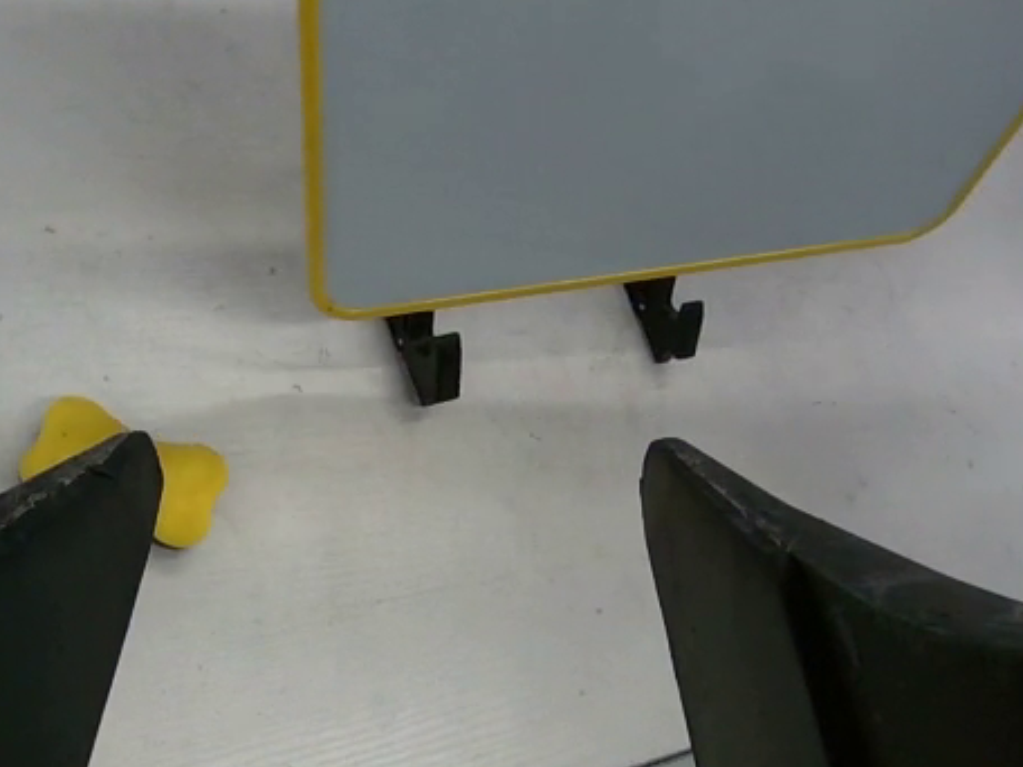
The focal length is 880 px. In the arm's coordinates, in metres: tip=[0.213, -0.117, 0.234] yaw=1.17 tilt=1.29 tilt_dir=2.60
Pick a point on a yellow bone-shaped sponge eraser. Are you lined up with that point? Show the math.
Yellow bone-shaped sponge eraser: at (77, 424)
Spot straight below the gripper: (166, 590)
Offset right in the image ≈ -0.043 m
Offset up in the image ≈ 0.057 m
Image right, in the arm's axes = (cos(yaw), sin(yaw)) = (cos(1.17), sin(1.17)) = (0.390, 0.921)
Image up, in the arm's axes = (-sin(yaw), cos(yaw)) = (-0.921, 0.390)
Move = offset right * image right + offset up * image up = -0.043 * (0.390, 0.921) + 0.057 * (-0.921, 0.390) = (-0.069, -0.017) m
Goal = tip + move = (0.213, -0.117) + (-0.069, -0.017) = (0.144, -0.134) m
Distance to move = sqrt((-0.069)^2 + (-0.017)^2) = 0.071 m
Lined up (within 0.02 m)? 0.071 >= 0.02, so no
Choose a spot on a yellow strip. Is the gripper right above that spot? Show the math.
Yellow strip: at (312, 99)
Spot straight below the gripper: (166, 590)
Offset right in the image ≈ 0.004 m
Offset up in the image ≈ 0.127 m
Image right, in the arm's axes = (cos(yaw), sin(yaw)) = (cos(1.17), sin(1.17)) = (0.390, 0.921)
Image up, in the arm's axes = (-sin(yaw), cos(yaw)) = (-0.921, 0.390)
Move = offset right * image right + offset up * image up = 0.004 * (0.390, 0.921) + 0.127 * (-0.921, 0.390) = (-0.115, 0.053) m
Goal = tip + move = (0.213, -0.117) + (-0.115, 0.053) = (0.098, -0.064) m
Distance to move = sqrt((-0.115)^2 + 0.053^2) = 0.127 m
Lined up (within 0.02 m)? 0.127 >= 0.02, so no
